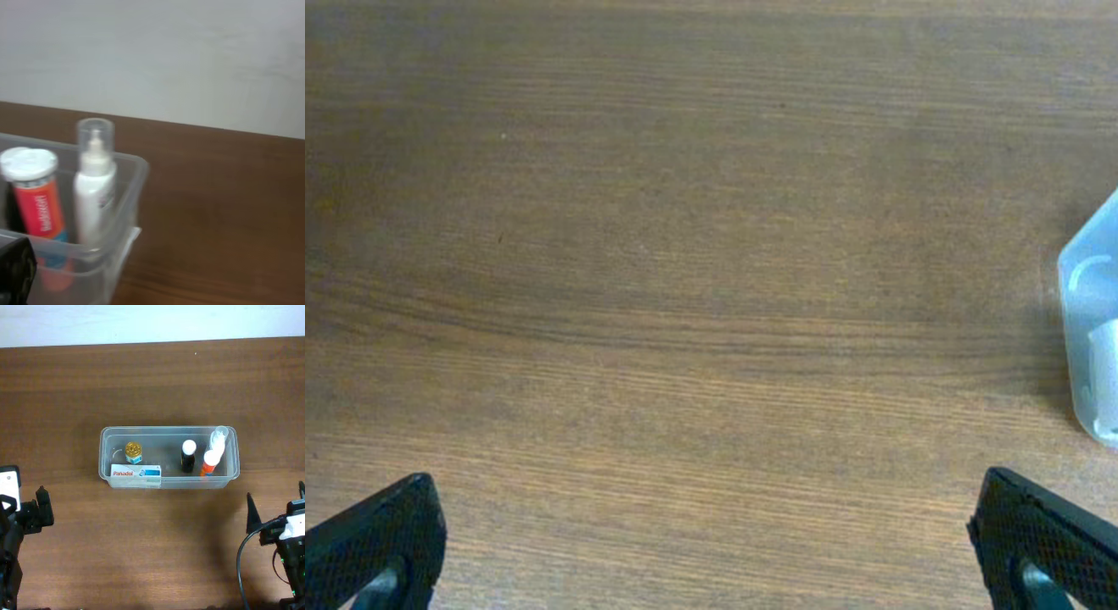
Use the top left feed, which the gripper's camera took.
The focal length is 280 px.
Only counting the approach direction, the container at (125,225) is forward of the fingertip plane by 4 inches.
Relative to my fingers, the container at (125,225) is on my left.
